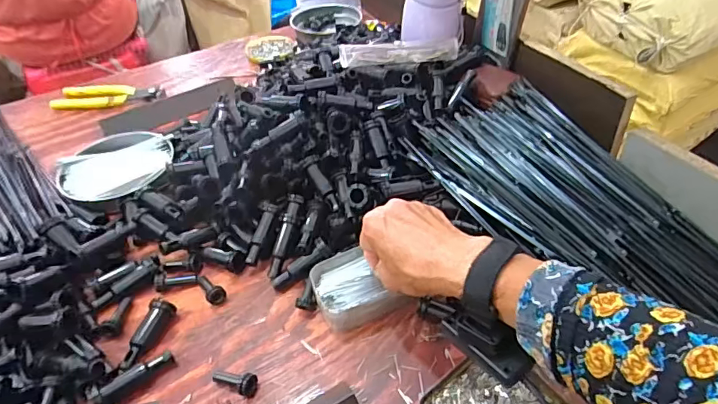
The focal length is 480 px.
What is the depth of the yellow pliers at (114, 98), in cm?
76.0
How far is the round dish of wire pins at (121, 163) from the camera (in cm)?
60.6
